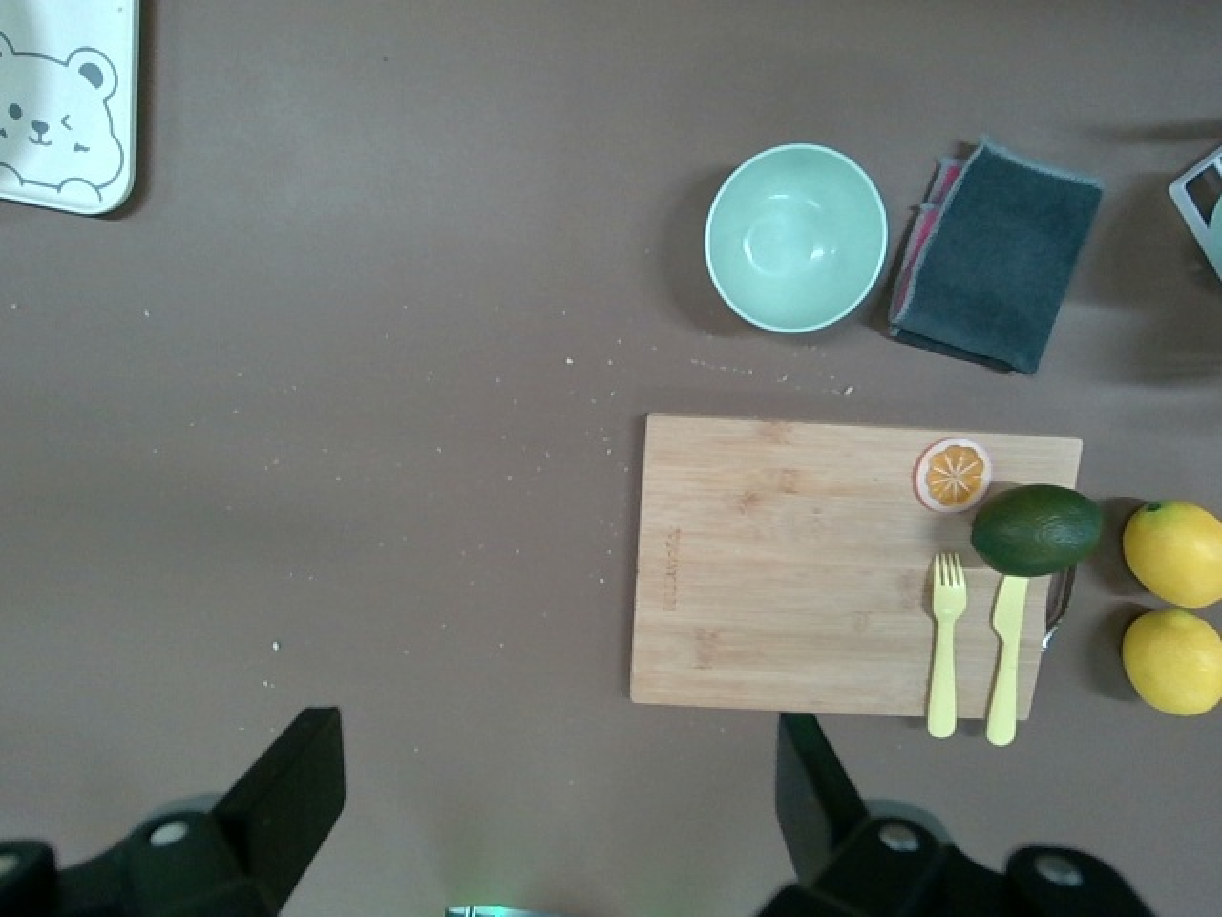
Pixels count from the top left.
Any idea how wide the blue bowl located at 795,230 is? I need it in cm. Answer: About 11.8 centimeters
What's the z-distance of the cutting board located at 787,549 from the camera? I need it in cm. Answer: About 56.9 centimeters
